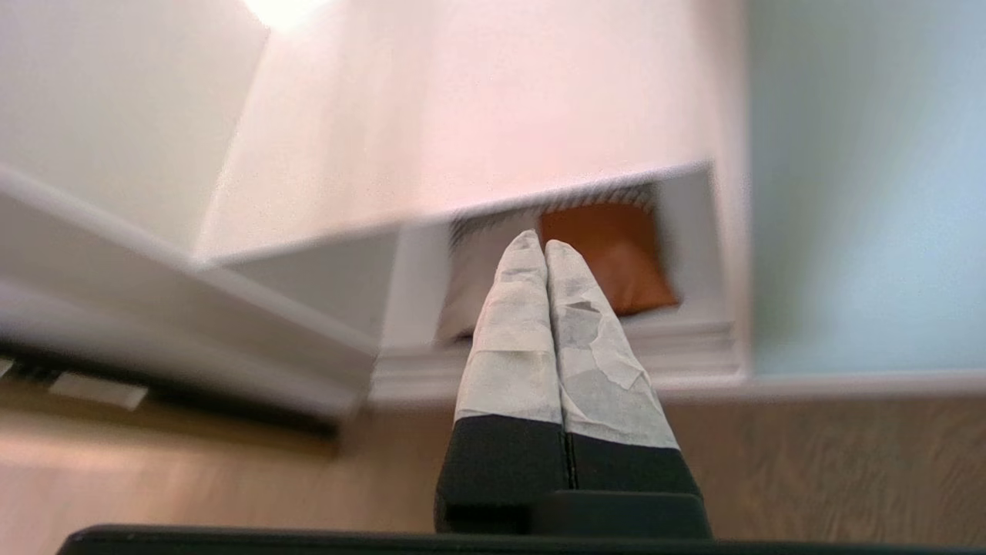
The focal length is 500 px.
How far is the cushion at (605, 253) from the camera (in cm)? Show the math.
True size ≈ 20.4 cm
Edge pixels: (591, 203), (623, 316)
Size in the image = √((623 - 591)² + (316 - 203)²) = 117 px
Depth = focal length · true size / size in the image = 500 · 20.4 / 117 = 87.2 cm
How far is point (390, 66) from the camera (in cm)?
69.1
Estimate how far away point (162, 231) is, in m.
0.692
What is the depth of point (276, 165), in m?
0.716
